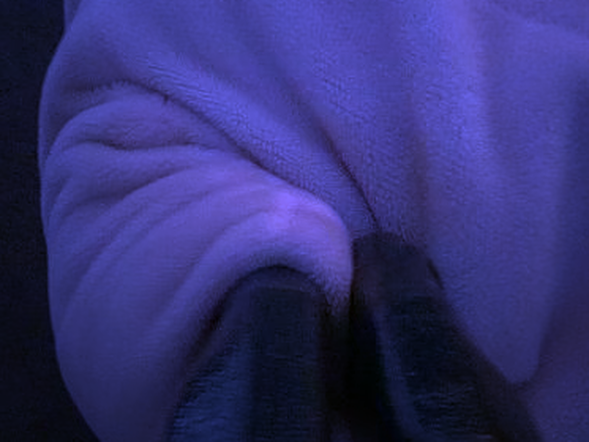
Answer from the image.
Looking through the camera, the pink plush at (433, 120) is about 0.10 metres away.
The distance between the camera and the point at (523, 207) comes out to 0.09 metres.
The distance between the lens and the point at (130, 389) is 0.09 metres.
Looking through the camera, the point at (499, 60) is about 0.10 metres away.
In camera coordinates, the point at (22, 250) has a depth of 0.20 metres.
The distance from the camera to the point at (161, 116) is 0.11 metres.
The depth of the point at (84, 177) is 0.11 metres.
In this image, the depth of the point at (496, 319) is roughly 0.10 metres.
